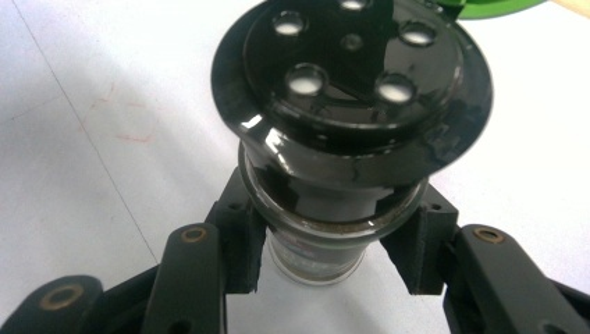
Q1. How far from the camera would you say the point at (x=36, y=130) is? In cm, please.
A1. ~16.6 cm

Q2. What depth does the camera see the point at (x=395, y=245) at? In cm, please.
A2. ~8.6 cm

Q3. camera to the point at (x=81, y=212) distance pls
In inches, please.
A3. ~5.6 in

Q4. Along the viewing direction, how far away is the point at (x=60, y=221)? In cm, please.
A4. ~14.1 cm

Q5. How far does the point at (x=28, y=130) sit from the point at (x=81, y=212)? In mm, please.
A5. ~66 mm

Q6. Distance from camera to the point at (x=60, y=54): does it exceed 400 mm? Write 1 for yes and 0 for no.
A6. 0

